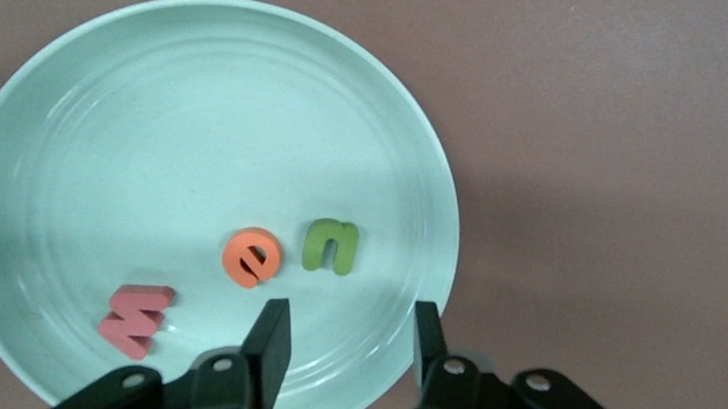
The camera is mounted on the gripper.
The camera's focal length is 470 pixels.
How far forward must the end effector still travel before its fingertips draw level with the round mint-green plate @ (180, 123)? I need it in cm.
4.7 cm
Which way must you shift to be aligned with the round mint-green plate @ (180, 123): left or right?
left
